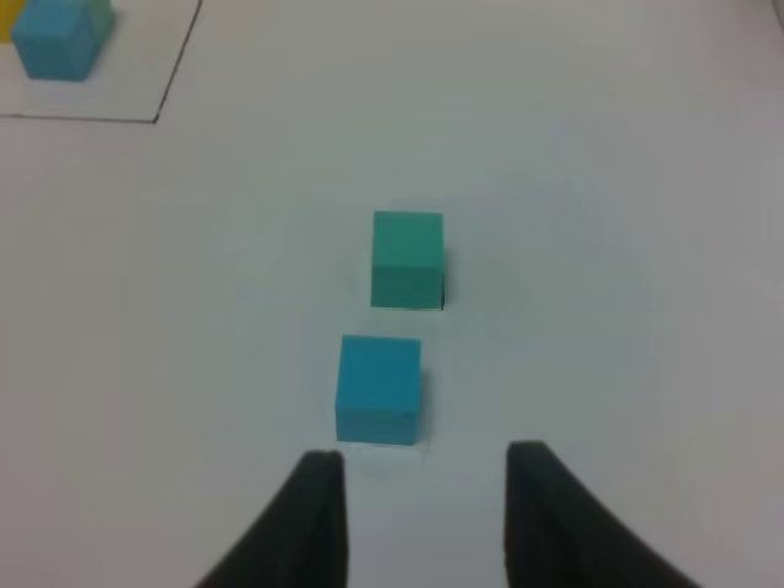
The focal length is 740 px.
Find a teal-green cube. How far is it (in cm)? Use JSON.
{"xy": [407, 281], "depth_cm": 42.1}
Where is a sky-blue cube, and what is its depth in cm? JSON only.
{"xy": [380, 380], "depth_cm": 36.7}
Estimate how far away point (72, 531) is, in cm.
35.1
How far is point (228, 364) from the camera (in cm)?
41.2
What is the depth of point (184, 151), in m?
0.515
